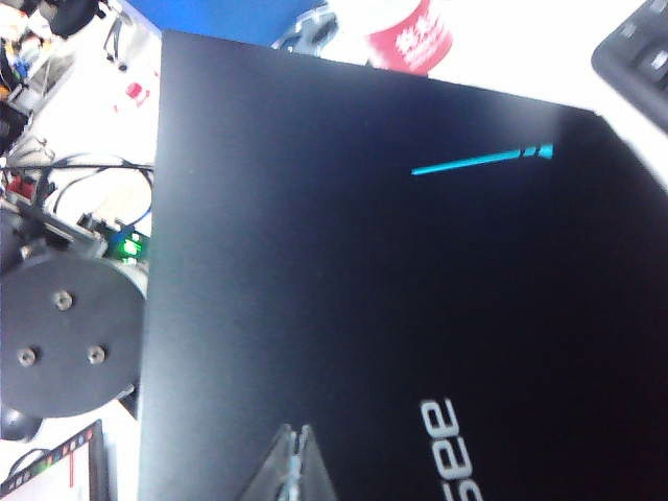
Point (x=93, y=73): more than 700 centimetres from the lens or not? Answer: no
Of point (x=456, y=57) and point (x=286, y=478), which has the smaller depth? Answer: point (x=286, y=478)
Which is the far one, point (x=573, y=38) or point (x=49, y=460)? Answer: point (x=49, y=460)
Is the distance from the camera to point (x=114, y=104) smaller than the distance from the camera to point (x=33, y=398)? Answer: no
